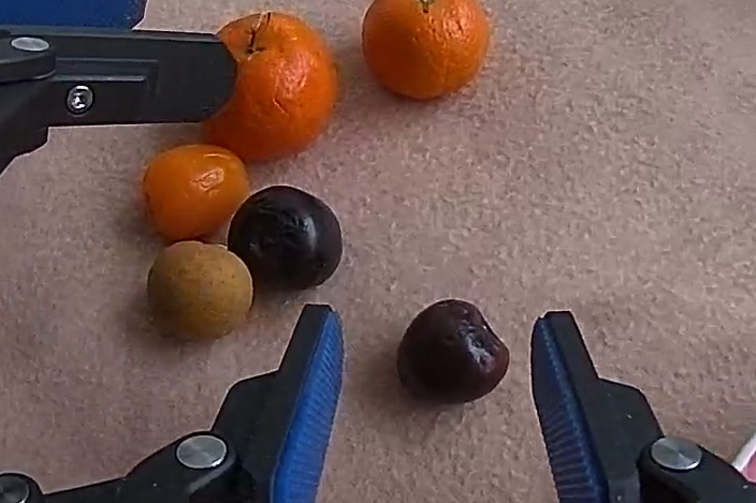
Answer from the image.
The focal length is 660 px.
Input: Would a right-to-left scan of this photo reach the dark purple fruit located at (x=286, y=236) before the separate dark red fruit located at (x=454, y=350)?
Output: No
Input: To slide the separate dark red fruit located at (x=454, y=350) away from the dark purple fruit located at (x=286, y=236), which way should I push it, left or right, from the camera's view?
Output: Right
Input: Would panning the wrist camera slightly right bring the peach-coloured towel located at (x=640, y=149) nearer the image centre?
Output: Yes
Input: With sorted(objs, key=lambda o: -o.x), would the peach-coloured towel located at (x=640, y=149) appear after or before a detection at the image's centre column?
Output: Before
